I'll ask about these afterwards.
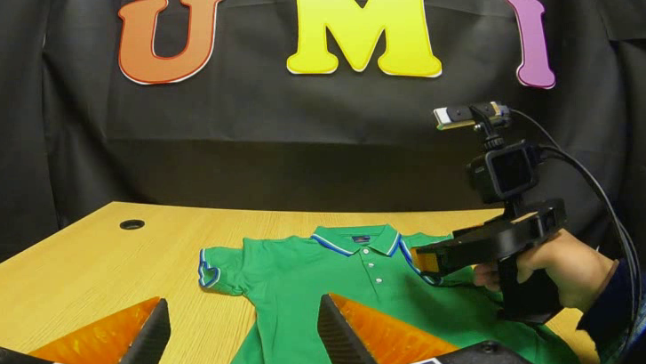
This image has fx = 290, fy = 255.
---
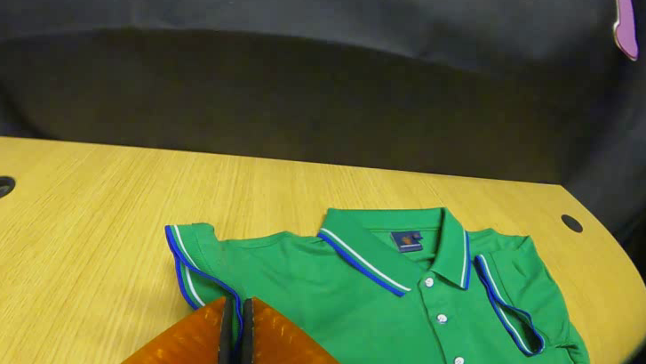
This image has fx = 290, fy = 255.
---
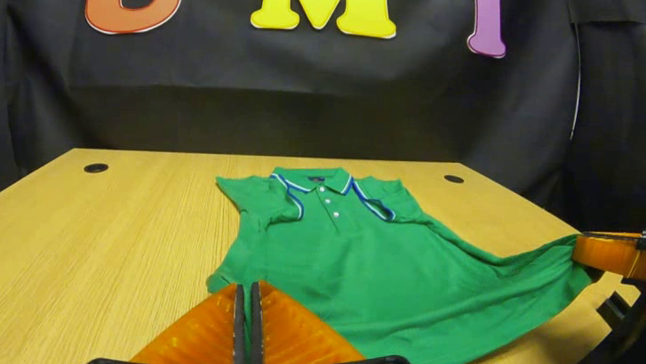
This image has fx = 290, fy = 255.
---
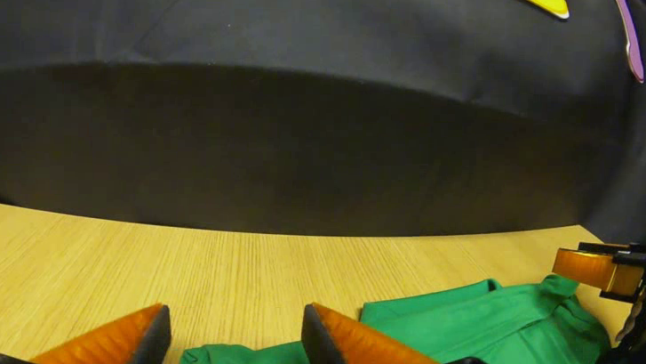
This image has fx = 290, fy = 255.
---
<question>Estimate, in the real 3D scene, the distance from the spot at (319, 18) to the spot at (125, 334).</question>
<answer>23.9 cm</answer>
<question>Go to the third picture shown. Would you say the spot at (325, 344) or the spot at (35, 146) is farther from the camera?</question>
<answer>the spot at (35, 146)</answer>
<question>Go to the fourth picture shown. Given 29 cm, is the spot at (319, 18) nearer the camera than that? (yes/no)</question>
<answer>yes</answer>
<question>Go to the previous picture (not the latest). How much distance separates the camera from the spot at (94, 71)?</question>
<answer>45.2 cm</answer>
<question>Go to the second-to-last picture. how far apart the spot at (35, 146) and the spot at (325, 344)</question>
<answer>85.4 cm</answer>
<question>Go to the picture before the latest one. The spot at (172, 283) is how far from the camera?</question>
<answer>23.5 cm</answer>
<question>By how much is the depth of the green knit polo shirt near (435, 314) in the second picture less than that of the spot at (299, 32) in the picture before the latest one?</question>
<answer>35.7 cm</answer>
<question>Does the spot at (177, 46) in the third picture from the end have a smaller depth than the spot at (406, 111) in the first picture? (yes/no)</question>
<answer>yes</answer>
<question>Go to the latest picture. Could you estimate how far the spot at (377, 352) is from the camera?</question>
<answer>9.2 cm</answer>
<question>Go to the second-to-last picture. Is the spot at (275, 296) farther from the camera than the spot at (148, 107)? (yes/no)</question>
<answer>no</answer>
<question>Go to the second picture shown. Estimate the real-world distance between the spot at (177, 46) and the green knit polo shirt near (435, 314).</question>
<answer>37.5 cm</answer>
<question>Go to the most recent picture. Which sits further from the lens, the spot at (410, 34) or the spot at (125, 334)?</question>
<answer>the spot at (410, 34)</answer>
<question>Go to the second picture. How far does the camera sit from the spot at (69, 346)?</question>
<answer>10.7 cm</answer>
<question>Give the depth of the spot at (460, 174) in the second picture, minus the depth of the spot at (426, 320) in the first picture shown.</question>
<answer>13.2 cm</answer>
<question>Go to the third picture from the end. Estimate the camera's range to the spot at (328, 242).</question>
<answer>25.1 cm</answer>
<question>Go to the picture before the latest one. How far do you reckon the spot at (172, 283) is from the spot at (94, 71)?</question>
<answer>59.4 cm</answer>
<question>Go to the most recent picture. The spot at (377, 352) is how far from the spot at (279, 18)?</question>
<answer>22.2 cm</answer>
